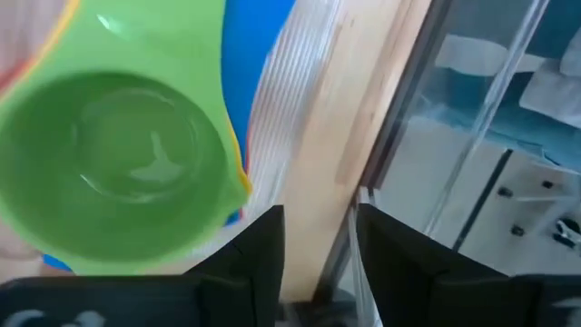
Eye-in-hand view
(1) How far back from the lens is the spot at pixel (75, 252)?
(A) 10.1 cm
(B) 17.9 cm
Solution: (A)
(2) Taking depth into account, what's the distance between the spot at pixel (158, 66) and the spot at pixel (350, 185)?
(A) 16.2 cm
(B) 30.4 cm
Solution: (A)
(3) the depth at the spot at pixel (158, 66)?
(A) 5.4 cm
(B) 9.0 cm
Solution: (B)
